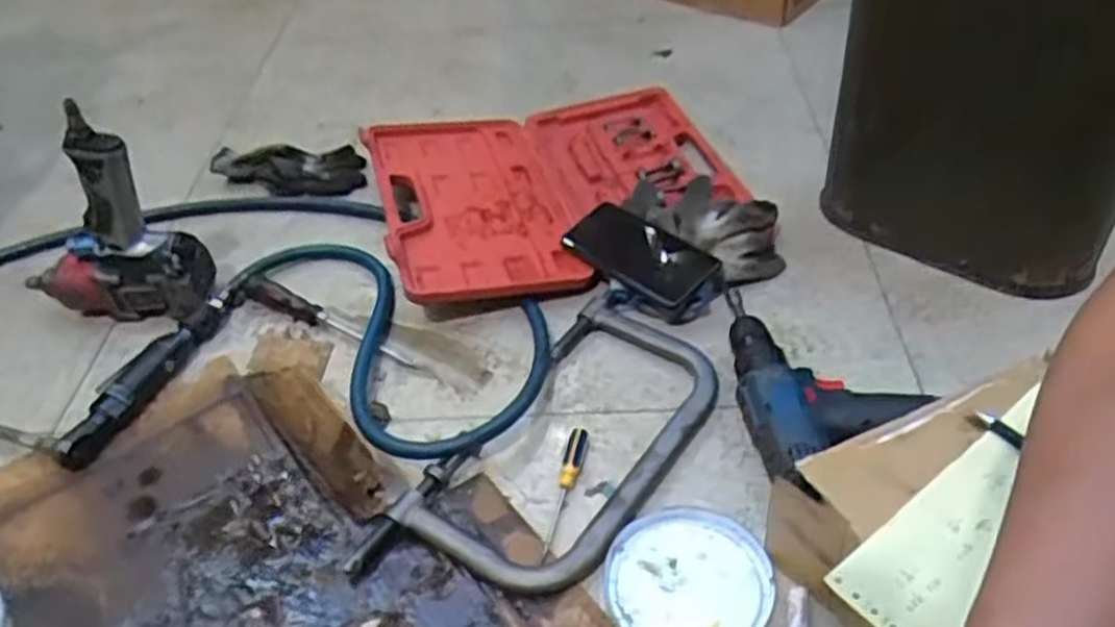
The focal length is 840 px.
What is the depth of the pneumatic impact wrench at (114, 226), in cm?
83.7
